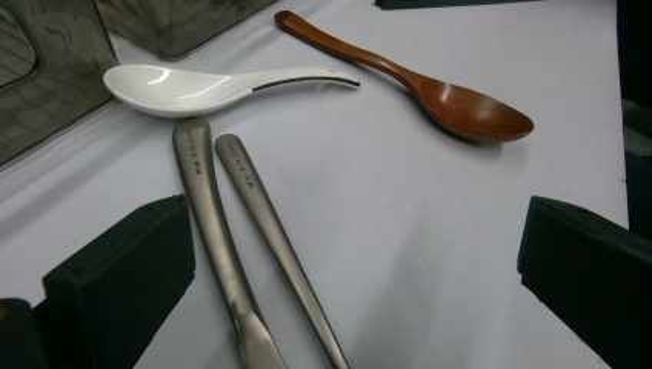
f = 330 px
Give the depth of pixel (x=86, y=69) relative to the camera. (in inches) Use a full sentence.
The camera is separated from pixel (x=86, y=69) by 6.1in.
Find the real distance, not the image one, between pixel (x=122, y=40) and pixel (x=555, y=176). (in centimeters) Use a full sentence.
The estimated distance from pixel (x=555, y=176) to pixel (x=122, y=40) is 27.2cm.
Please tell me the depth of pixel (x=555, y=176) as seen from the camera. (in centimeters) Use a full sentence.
The depth of pixel (x=555, y=176) is 18.6cm.
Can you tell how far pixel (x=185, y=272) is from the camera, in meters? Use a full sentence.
Pixel (x=185, y=272) sits 0.080m from the camera.
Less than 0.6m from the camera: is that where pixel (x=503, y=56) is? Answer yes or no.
yes
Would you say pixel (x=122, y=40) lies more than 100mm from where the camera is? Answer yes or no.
yes
